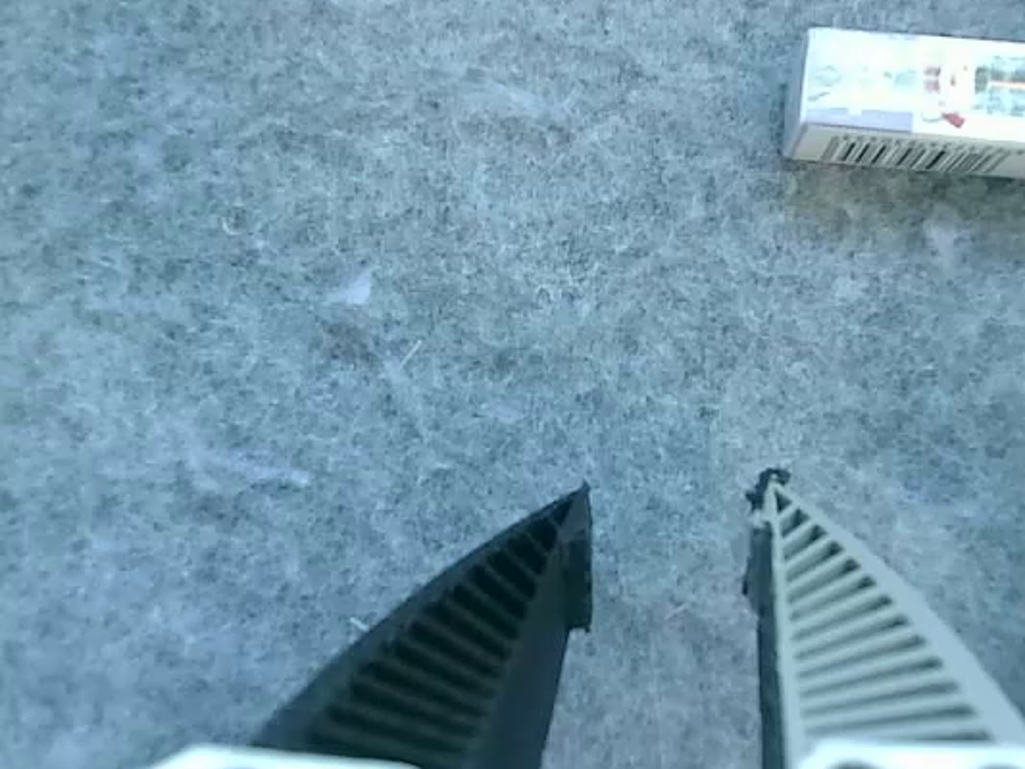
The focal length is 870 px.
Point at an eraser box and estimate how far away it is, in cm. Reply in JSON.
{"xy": [989, 102], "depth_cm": 15.3}
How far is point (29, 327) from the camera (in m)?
0.17
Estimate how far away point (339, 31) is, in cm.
17.6
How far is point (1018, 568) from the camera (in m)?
0.16
